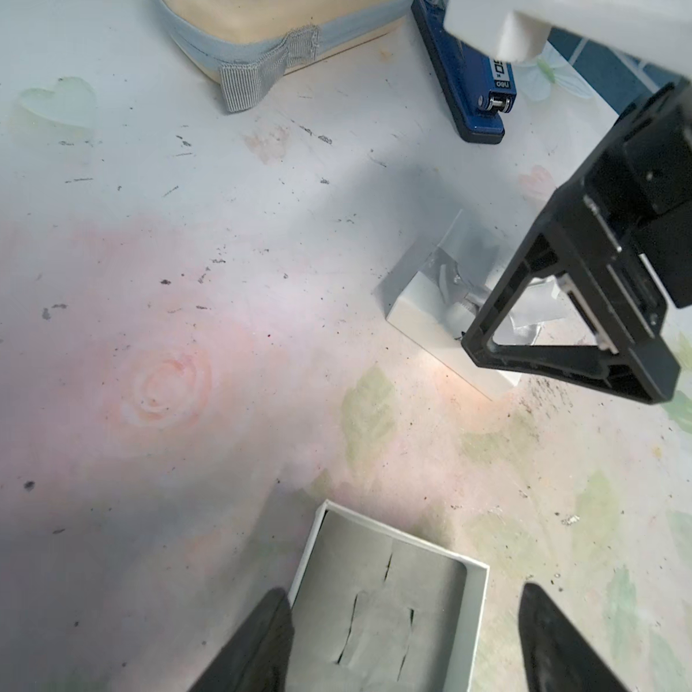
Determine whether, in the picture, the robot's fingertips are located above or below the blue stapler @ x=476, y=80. below
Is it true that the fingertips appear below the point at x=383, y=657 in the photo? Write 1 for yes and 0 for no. 0
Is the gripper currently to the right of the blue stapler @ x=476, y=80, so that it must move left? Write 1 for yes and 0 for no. 0
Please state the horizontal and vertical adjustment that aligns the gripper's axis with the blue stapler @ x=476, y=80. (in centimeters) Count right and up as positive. (5, 13)
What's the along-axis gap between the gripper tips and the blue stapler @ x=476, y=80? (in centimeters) 26
